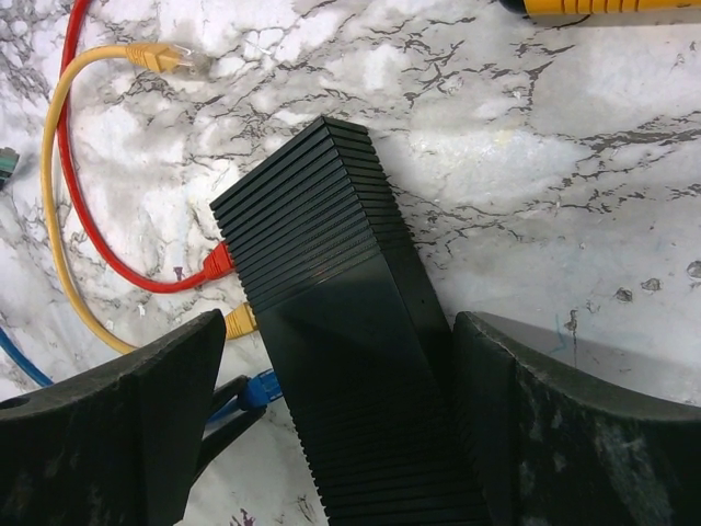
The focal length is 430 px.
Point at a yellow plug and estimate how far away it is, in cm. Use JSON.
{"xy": [239, 320], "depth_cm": 19.1}
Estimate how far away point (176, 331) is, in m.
0.12
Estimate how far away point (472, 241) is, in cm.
14.8
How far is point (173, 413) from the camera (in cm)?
10.7
